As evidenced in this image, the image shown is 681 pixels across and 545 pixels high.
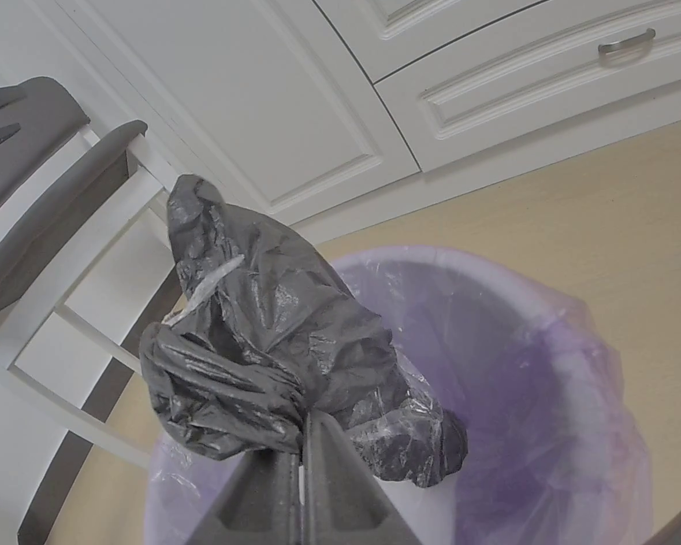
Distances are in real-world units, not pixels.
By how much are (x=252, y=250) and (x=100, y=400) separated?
1078 millimetres

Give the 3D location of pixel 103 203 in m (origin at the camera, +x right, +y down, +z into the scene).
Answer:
(-0.279, -0.081, 0.280)

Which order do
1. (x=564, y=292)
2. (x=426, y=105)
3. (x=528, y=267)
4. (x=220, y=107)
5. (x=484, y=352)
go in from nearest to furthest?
(x=484, y=352) → (x=564, y=292) → (x=528, y=267) → (x=426, y=105) → (x=220, y=107)

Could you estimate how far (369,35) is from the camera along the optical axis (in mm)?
365

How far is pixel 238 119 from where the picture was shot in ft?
1.663

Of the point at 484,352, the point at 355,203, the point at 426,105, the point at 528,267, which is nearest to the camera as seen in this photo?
the point at 484,352

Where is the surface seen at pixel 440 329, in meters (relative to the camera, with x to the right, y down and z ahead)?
(0.057, 0.032, 0.168)

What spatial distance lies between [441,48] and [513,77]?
0.116 metres

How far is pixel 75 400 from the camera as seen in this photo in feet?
2.255

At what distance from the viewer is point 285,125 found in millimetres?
505

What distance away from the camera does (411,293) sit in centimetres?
17.3

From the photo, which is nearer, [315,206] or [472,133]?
[472,133]

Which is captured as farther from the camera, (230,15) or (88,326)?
(88,326)

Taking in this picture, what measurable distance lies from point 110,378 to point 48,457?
1.123ft

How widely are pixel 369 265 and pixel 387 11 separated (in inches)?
15.47

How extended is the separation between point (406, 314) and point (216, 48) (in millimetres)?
524

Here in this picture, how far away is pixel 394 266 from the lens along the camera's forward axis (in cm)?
17.4

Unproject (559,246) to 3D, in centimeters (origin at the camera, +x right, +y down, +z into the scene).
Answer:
(30.2, -3.2, 36.8)

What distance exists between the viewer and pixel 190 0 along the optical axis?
1.108 ft

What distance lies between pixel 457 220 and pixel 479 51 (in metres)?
0.276

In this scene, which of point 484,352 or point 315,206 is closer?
point 484,352

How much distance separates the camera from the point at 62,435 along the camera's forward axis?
24.57 inches

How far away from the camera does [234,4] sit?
0.345m
